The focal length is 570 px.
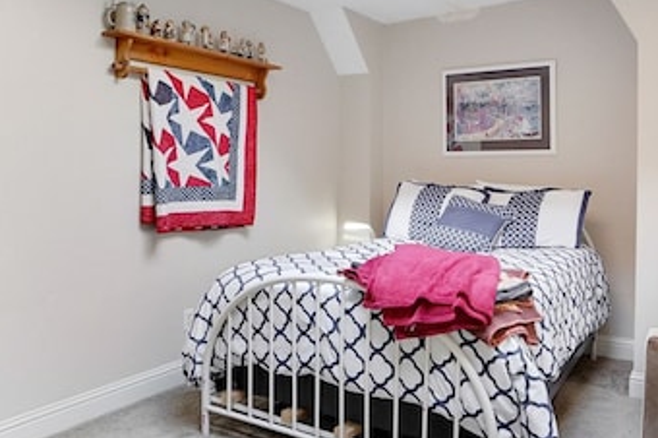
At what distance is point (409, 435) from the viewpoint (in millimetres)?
2140

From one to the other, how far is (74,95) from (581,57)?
2.88 m

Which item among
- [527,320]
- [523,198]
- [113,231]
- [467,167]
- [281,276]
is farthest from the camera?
[467,167]

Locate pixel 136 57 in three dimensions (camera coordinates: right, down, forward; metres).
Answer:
(-0.93, -0.79, 2.81)

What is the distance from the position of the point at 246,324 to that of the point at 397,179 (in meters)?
2.17

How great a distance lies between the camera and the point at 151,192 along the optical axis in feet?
9.59

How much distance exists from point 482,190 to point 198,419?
2038mm

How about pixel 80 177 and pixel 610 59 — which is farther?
pixel 610 59

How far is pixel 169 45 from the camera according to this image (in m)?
2.86

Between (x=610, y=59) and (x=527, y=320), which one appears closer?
(x=527, y=320)

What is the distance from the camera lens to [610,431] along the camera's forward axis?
8.07ft

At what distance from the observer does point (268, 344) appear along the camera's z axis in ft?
7.67

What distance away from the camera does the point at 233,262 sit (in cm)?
345

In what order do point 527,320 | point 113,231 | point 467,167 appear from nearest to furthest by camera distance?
point 527,320, point 113,231, point 467,167

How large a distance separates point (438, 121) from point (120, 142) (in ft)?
7.19

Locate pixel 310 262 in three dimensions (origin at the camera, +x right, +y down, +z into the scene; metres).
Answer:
(-0.08, 0.19, 2.57)

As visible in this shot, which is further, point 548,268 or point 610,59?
point 610,59

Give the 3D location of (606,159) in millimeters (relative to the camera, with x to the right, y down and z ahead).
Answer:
(1723, -368, 3419)

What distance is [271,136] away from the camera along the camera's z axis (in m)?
3.62

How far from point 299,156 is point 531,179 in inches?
61.2

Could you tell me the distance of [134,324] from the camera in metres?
2.94

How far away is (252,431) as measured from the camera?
254 centimetres

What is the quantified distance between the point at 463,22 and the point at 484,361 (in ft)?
9.12
